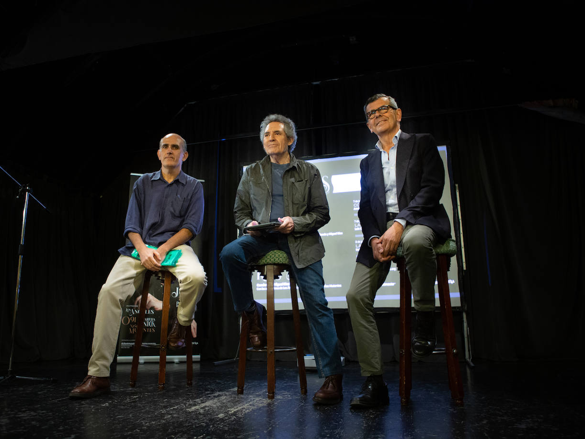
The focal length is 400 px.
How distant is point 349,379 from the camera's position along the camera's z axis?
114 inches

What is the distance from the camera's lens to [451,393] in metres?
2.15

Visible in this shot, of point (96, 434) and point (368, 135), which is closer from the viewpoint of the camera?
point (96, 434)

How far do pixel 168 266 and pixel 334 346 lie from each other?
1.16 meters

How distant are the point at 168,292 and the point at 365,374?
140 cm

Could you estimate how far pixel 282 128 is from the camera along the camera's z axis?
2.73m

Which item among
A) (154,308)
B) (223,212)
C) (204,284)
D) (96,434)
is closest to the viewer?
(96,434)

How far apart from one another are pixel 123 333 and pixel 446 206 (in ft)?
12.1

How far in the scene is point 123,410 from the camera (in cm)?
180

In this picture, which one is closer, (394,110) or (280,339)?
(394,110)

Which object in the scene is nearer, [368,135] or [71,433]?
[71,433]

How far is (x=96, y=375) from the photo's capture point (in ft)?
7.12

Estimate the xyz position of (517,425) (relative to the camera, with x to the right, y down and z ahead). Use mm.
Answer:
(832, 764, 1512)

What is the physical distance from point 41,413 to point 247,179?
1711mm

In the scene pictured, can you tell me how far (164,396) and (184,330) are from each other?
0.50 m

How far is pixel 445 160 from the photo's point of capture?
4.12m

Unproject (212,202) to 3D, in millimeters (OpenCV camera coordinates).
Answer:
(-1016, -216, 5038)

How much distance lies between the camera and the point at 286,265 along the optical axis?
242 cm

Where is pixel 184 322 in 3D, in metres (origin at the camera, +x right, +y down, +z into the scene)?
(-0.70, 0.67, 2.57)

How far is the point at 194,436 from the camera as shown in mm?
1368

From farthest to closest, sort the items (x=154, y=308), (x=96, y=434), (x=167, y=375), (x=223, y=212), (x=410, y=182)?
(x=223, y=212), (x=154, y=308), (x=167, y=375), (x=410, y=182), (x=96, y=434)

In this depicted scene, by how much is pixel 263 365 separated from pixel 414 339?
94.3 inches

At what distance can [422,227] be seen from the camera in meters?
2.00
